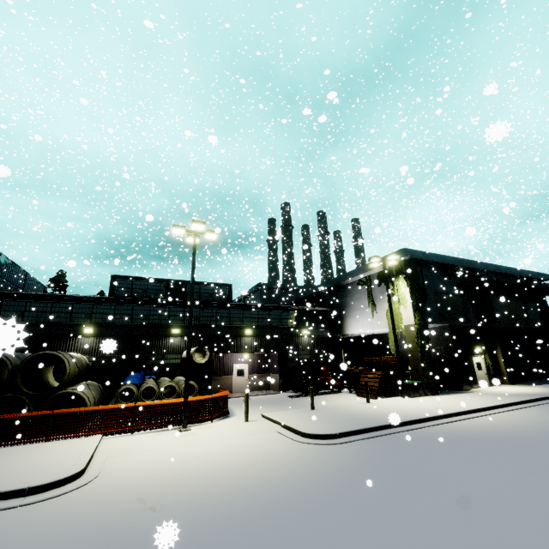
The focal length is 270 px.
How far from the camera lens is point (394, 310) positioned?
73.5 ft

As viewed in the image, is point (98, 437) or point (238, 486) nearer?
point (238, 486)

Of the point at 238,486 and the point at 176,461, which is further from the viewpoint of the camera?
the point at 176,461

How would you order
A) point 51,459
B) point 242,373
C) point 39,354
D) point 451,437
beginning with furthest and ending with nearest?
point 242,373 > point 39,354 > point 451,437 > point 51,459

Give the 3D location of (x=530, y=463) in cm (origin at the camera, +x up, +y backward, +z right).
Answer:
(-545, -790, 737)

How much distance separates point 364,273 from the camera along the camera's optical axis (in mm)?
24844

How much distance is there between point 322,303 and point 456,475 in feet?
81.4

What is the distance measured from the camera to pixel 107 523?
18.5 feet

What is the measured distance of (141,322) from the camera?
2147 centimetres

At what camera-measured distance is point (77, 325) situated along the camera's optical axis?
64.3 ft

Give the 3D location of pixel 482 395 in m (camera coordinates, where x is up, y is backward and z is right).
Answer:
(-8.16, -18.58, 14.08)

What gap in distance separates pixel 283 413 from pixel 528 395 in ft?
54.0

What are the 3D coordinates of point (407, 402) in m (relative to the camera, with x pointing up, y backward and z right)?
(-7.77, -16.64, 8.03)

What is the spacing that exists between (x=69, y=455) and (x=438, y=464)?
11715 mm

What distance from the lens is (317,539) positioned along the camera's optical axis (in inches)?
194

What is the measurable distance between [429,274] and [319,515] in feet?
72.2

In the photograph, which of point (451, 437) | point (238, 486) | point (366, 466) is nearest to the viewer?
point (238, 486)

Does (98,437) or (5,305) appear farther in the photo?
(5,305)

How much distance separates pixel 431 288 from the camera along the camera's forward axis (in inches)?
901

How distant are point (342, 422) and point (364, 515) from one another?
700 centimetres

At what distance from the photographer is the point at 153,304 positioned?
72.4 ft

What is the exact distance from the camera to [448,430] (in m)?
11.5

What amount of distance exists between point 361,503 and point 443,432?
8189 mm
